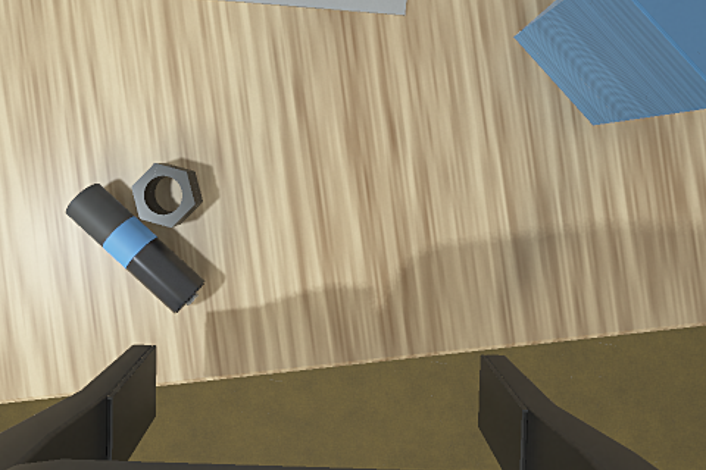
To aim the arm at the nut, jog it 2.3 inches left and 2.2 inches up.
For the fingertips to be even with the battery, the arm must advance 0.5 inches.
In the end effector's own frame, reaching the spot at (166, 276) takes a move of 1.9 inches left, 1.2 inches up and 0.5 inches forward.
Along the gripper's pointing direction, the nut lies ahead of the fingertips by 0.9 inches.
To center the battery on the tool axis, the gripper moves 2.3 inches left and 1.5 inches up.
